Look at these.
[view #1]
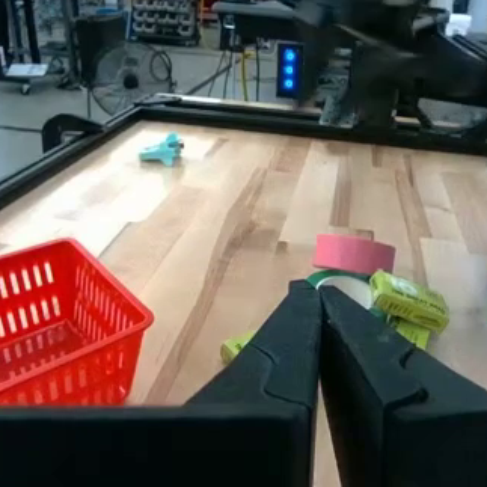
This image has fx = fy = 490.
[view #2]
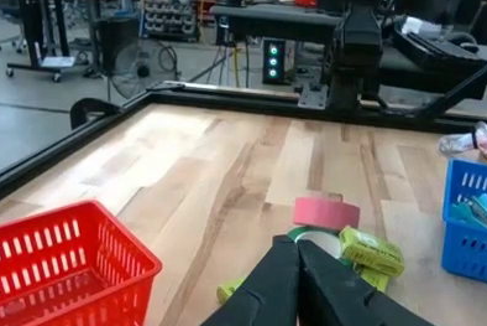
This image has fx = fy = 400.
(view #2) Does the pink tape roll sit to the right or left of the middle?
right
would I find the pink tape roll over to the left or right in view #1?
right
